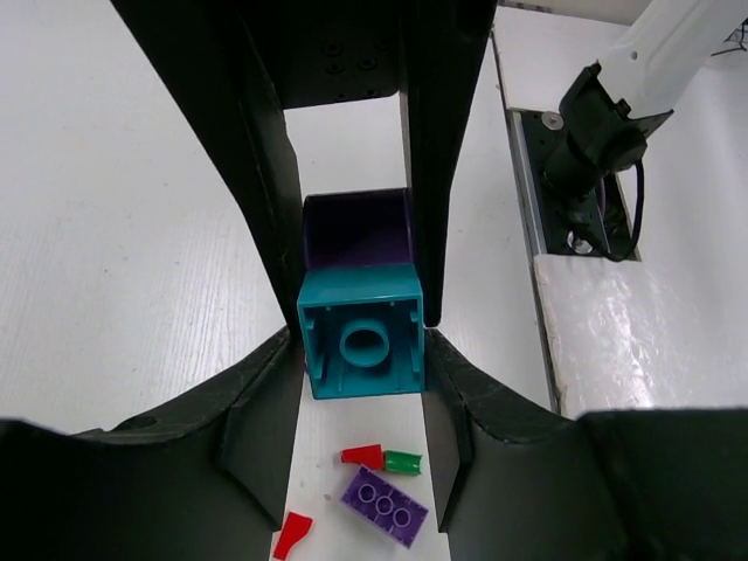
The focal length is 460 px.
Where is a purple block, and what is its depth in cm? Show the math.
Pixel: (369, 496)
Opposite edges: (352, 483), (418, 529)
Size in the image = √((418 − 352)² + (529 − 483)²) = 80 px
Actual size ≈ 6.1 cm
Depth = focal length × actual size ÷ size in the image = 460 × 6.1 ÷ 80 = 35.1 cm
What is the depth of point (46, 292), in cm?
38.4
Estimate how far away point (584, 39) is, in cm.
64.9
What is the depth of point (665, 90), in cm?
37.1
